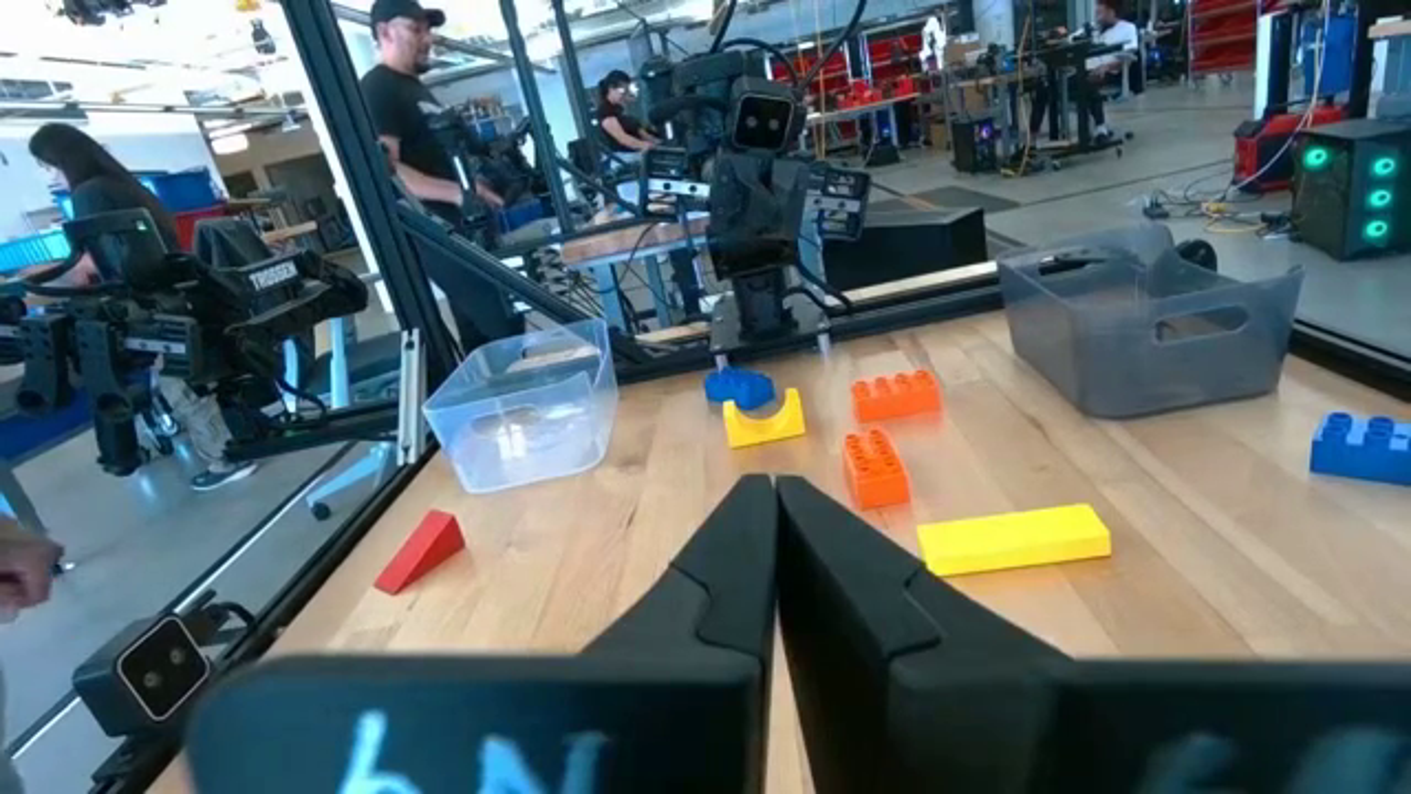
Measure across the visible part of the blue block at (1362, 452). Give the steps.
Physical span ≈ 3.0 cm
Opposite edges: (1359, 477), (1366, 420)
Span in the image = √((1366 - 1359)² + (477 - 420)²) = 57 px
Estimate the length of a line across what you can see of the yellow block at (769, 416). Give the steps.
Physical span ≈ 6.0 cm
Opposite edges: (727, 425), (800, 411)
Span in the image = √((800 - 727)² + (425 - 411)²) = 74 px
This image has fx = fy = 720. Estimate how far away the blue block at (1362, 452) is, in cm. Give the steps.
Distance from the camera = focal length · physical span / span in the image = 720 · 3.0 / 57 = 37.9 cm
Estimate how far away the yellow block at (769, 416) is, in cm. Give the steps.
Distance from the camera = focal length · physical span / span in the image = 720 · 6.0 / 74 = 58.4 cm
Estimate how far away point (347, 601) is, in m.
0.479
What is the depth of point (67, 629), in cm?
217.0
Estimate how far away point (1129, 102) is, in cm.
524.7
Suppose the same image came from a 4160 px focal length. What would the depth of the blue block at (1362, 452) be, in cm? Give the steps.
Distance from the camera = focal length · physical span / span in the image = 4160 · 3.0 / 57 = 218.9 cm
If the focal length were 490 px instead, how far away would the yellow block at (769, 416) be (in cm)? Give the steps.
Distance from the camera = focal length · physical span / span in the image = 490 · 6.0 / 74 = 39.7 cm
